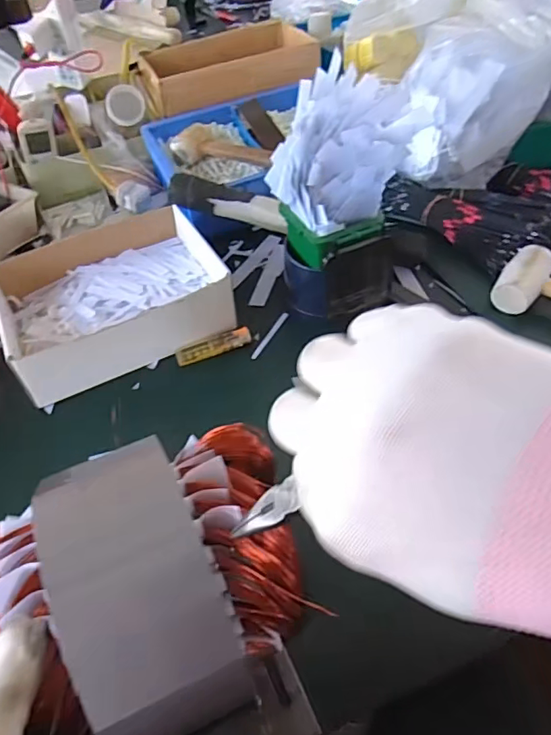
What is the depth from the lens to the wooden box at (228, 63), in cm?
85.7
